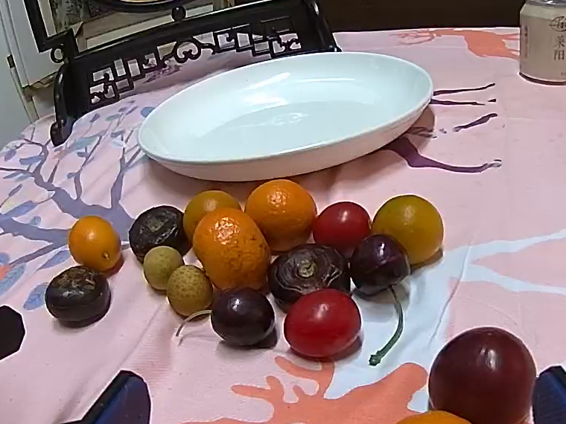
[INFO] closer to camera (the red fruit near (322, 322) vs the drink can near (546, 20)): the red fruit
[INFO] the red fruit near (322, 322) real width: 3.3 centimeters
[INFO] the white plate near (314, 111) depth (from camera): 42.1 centimeters
